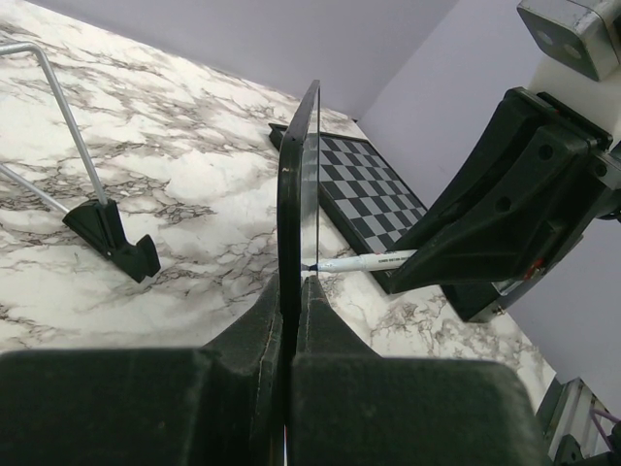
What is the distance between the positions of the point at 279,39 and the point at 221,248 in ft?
1.56

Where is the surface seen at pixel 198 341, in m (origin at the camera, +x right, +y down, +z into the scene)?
(-0.089, 0.080, 0.293)

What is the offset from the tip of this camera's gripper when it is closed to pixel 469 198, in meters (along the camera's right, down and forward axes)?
(0.098, -0.041, 0.072)

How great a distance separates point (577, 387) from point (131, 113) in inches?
33.48

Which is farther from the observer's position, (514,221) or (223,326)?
(223,326)

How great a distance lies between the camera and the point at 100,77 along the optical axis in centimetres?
43.5

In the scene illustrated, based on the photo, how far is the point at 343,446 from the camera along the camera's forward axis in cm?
2.8

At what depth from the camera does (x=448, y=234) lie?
219 millimetres

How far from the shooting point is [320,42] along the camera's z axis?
729 millimetres

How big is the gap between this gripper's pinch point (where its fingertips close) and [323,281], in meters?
0.29

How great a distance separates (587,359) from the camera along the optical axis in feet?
2.29

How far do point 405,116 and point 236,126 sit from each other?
499 mm

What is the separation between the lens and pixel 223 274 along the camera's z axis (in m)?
0.35

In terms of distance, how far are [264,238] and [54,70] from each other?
0.28 metres

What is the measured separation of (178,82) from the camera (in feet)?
1.76

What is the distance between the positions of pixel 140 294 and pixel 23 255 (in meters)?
0.08

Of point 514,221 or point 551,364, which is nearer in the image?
point 514,221

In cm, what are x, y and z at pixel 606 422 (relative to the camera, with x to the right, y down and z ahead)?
(52.0, 32.8, 66.6)

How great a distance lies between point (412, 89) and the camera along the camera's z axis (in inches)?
35.03

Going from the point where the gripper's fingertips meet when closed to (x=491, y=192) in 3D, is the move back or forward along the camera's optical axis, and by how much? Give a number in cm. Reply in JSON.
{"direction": "forward", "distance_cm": 5.8}

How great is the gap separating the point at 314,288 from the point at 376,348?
0.32 meters

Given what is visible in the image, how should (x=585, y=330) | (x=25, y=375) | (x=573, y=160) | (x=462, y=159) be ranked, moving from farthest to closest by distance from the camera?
(x=462, y=159) → (x=585, y=330) → (x=573, y=160) → (x=25, y=375)

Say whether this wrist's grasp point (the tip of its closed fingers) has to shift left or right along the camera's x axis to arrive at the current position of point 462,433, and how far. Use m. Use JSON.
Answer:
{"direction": "right", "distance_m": 0.018}

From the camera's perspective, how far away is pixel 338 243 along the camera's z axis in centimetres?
51.4

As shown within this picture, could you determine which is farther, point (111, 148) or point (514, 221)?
point (111, 148)

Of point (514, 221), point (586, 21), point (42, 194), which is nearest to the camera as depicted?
point (586, 21)

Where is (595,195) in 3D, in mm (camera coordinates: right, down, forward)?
(144, -21, 192)
